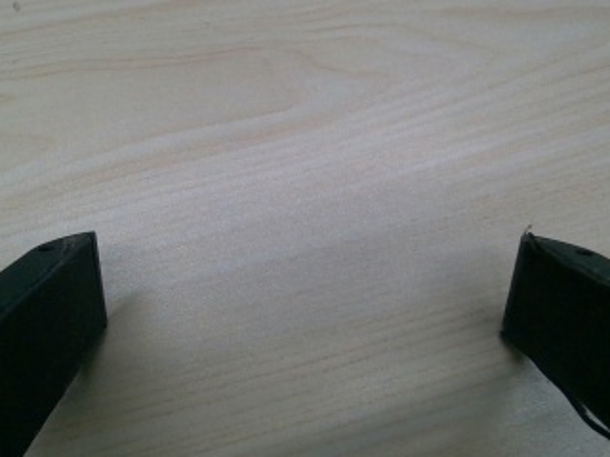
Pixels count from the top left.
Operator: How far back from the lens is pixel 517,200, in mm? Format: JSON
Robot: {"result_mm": 119}
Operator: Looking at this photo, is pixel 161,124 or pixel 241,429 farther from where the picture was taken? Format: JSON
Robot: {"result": "pixel 161,124"}
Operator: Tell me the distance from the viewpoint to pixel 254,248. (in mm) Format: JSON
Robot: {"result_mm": 108}
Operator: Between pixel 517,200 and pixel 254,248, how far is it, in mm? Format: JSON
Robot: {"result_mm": 73}
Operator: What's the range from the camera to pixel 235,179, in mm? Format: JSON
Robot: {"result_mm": 116}
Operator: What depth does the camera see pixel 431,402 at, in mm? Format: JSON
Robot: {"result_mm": 94}
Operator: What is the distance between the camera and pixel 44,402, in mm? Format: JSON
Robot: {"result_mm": 65}
